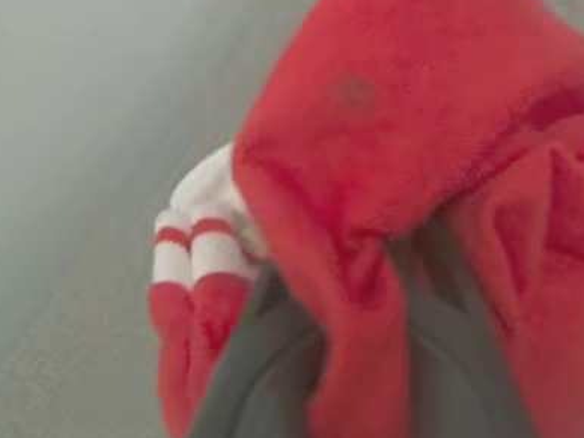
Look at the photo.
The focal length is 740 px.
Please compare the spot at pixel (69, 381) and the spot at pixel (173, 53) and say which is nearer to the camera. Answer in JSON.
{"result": "spot at pixel (69, 381)"}
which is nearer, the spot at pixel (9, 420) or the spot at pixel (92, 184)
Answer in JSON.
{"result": "spot at pixel (9, 420)"}
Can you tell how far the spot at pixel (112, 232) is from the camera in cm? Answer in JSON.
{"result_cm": 42.4}
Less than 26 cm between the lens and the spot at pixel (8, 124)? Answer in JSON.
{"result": false}
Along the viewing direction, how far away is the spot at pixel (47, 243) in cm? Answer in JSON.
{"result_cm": 58.0}
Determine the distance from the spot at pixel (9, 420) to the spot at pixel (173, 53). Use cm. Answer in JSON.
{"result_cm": 32.1}
